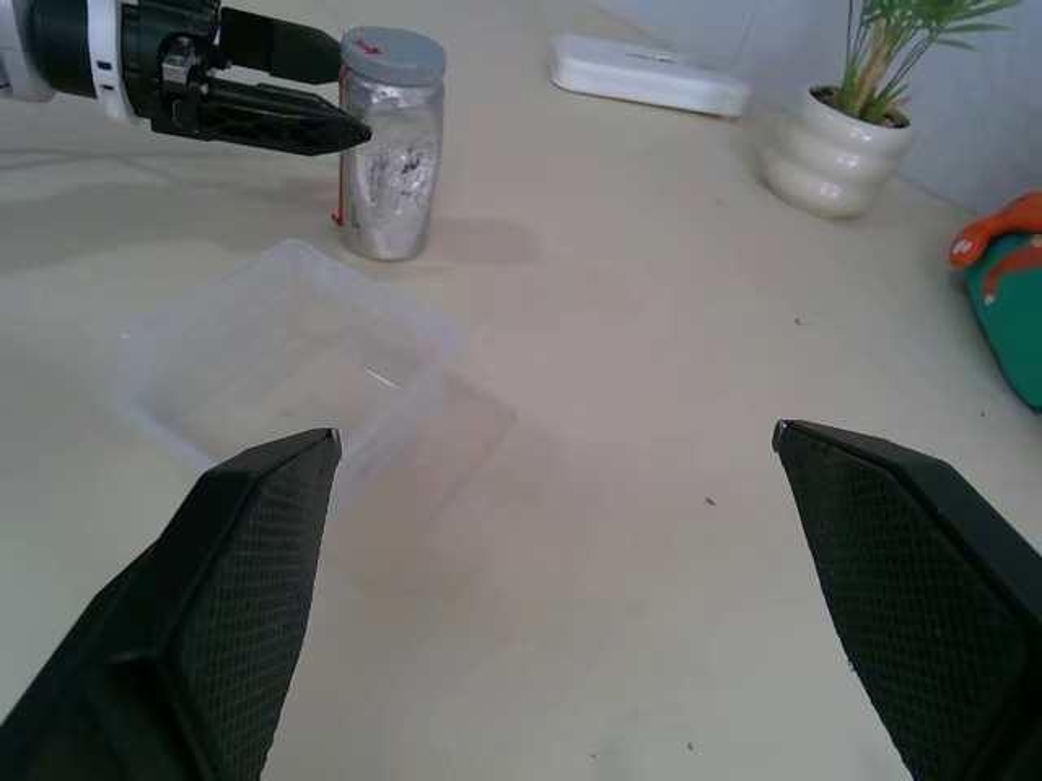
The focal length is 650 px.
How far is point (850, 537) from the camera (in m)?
0.08
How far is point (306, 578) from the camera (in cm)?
8.8
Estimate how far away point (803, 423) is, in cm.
9.8
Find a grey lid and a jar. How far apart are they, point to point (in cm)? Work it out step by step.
Grey lid: pixel (388, 56), depth ≈ 30.1 cm
Jar: pixel (393, 90), depth ≈ 30.5 cm
Gap in the image plane ≈ 1.5 cm
Depth gap = 30.5 − 30.1 = 0.4 cm
Total distance = √(gap in the image plane² + depth gap²) = √(1.5² + 0.4²) = 1.6 cm
